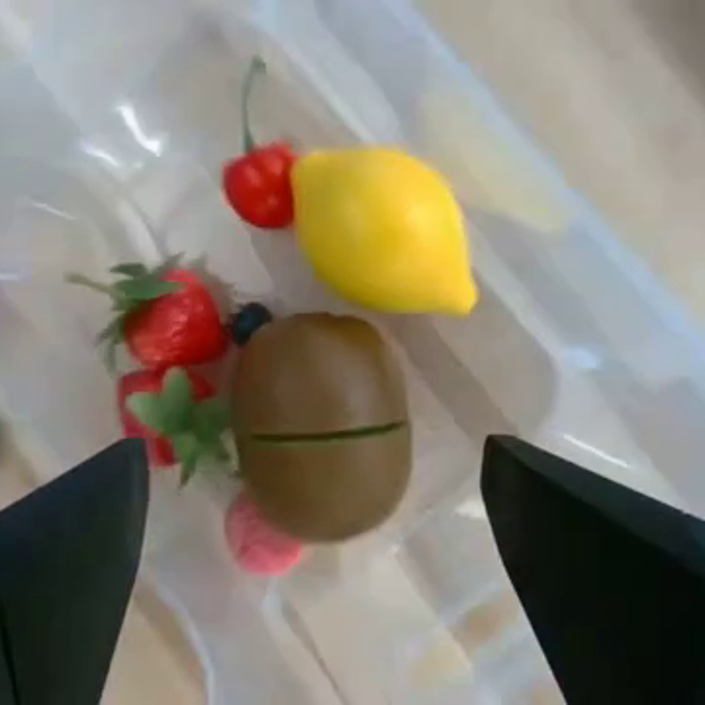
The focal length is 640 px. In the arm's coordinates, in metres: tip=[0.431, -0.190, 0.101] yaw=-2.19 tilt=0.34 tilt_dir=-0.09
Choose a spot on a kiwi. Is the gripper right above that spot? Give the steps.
Kiwi: pixel (322, 451)
Going straight down, the gripper lands at: (339, 412)
Error right in the image ≈ -0.004 m
Error up in the image ≈ -0.010 m
Image right, in the arm's axes = (cos(yaw), sin(yaw)) = (cos(-2.19), sin(-2.19)) = (-0.580, -0.814)
Image up, in the arm's axes = (-sin(yaw), cos(yaw)) = (0.814, -0.580)
Move = error right × image right + error up × image up = -0.004 × (-0.580, -0.814) + (-0.010) × (0.814, -0.580) = (-0.006, 0.009) m
Goal = tip + move = (0.431, -0.190) + (-0.006, 0.009) = (0.425, -0.181) m
Distance to move = √((-0.006)² + 0.009²) = 0.011 m
Lined up (within 0.02 m)? 0.011 < 0.02, so yes
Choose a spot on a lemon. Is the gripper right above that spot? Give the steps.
Lemon: pixel (384, 232)
Going straight down, the gripper lands at: (339, 412)
Error right in the image ≈ 0.012 m
Error up in the image ≈ 0.048 m
Image right, in the arm's axes = (cos(yaw), sin(yaw)) = (cos(-2.19), sin(-2.19)) = (-0.580, -0.814)
Image up, in the arm's axes = (-sin(yaw), cos(yaw)) = (0.814, -0.580)
Move = error right × image right + error up × image up = 0.012 × (-0.580, -0.814) + 0.048 × (0.814, -0.580) = (0.032, -0.038) m
Goal = tip + move = (0.431, -0.190) + (0.032, -0.038) = (0.463, -0.228) m
Distance to move = √(0.032² + (-0.038)²) = 0.050 m
Lined up (within 0.02 m)? 0.050 ≥ 0.02, so no
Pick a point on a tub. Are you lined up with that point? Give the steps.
Tub: pixel (564, 373)
Going straight down, the gripper lands at: (339, 412)
Error right in the image ≈ 0.070 m
Error up in the image ≈ 0.007 m
Image right, in the arm's axes = (cos(yaw), sin(yaw)) = (cos(-2.19), sin(-2.19)) = (-0.580, -0.814)
Image up, in the arm's axes = (-sin(yaw), cos(yaw)) = (0.814, -0.580)
Move = error right × image right + error up × image up = 0.070 × (-0.580, -0.814) + 0.007 × (0.814, -0.580) = (-0.035, -0.061) m
Goal = tip + move = (0.431, -0.190) + (-0.035, -0.061) = (0.396, -0.251) m
Distance to move = √((-0.035)² + (-0.061)²) = 0.070 m
Lined up (within 0.02 m)? 0.070 ≥ 0.02, so no
